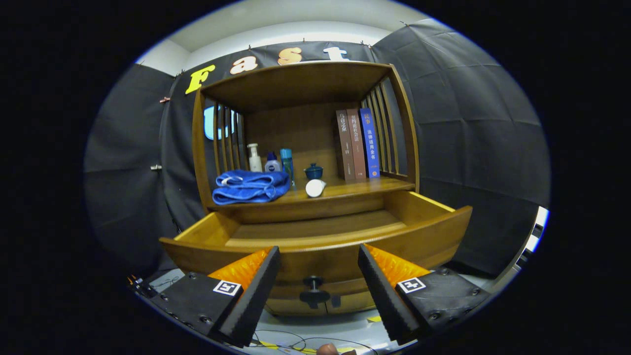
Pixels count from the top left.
range to the spot at pixel (386, 243) ... 16.2 centimetres
the spot at pixel (311, 191)–the spot at pixel (368, 189) distance ... 13.5 centimetres
the spot at pixel (368, 189) z distance from camera ... 37.5 centimetres
camera-nearest of the spot at pixel (232, 127) and the spot at pixel (311, 191) ... the spot at pixel (311, 191)
point-to-point distance the spot at pixel (386, 243)–the spot at pixel (369, 179) ... 35.2 centimetres
the spot at pixel (412, 111)–the spot at pixel (397, 233) distance ... 100.3 centimetres
measured depth of the spot at pixel (412, 111) ... 79.9 centimetres
the spot at pixel (397, 233) vs the spot at pixel (369, 179) farther ... the spot at pixel (369, 179)
